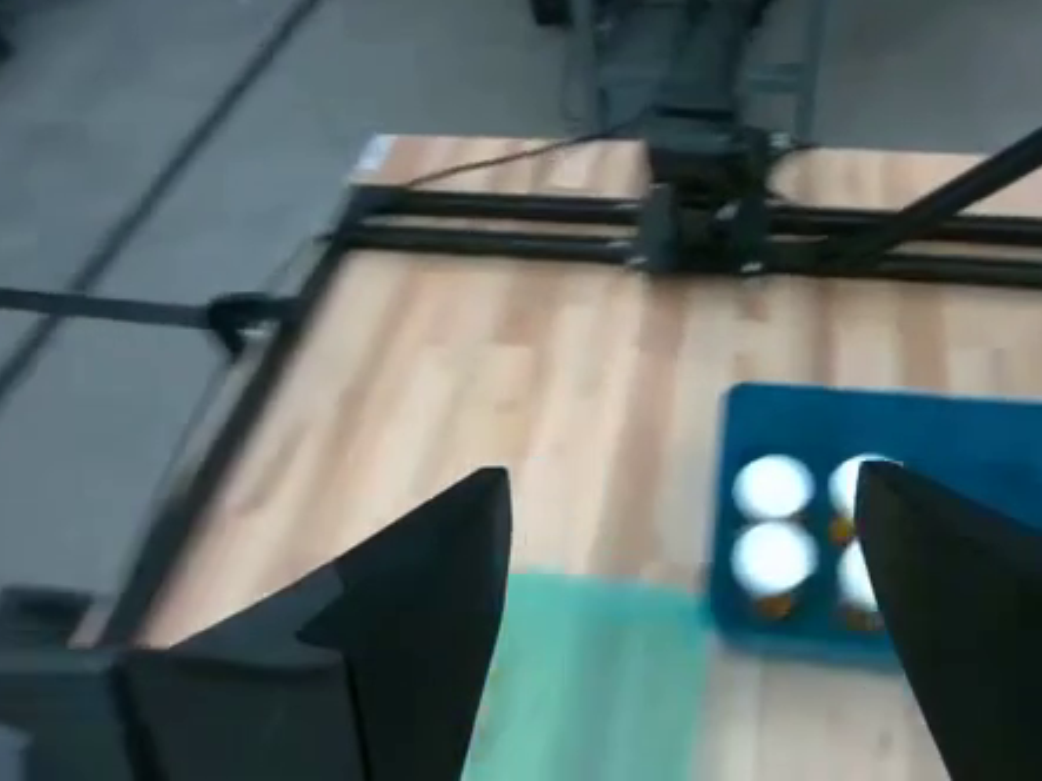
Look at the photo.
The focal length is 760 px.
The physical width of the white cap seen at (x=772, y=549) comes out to 5.1 centimetres.
